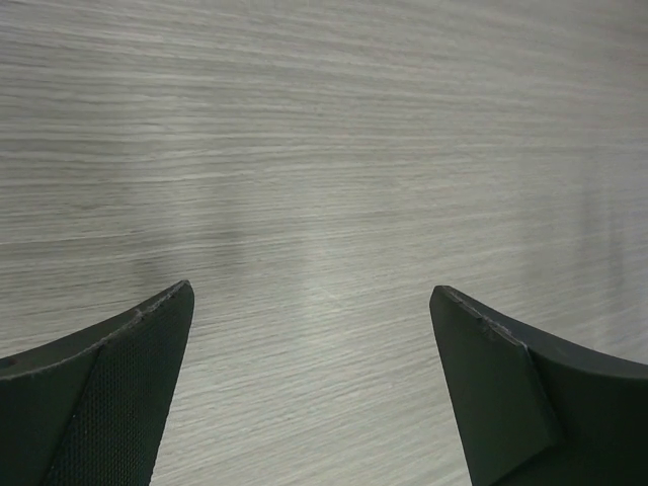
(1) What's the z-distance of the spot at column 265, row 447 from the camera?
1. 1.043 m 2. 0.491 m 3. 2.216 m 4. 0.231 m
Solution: 4
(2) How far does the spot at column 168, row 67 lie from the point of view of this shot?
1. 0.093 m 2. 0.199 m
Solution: 2
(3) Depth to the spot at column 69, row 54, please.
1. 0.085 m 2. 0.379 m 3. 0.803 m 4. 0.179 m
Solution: 4
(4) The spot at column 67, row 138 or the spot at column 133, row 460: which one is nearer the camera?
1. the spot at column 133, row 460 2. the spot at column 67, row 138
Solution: 1
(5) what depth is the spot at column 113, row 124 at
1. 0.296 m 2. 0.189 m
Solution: 2
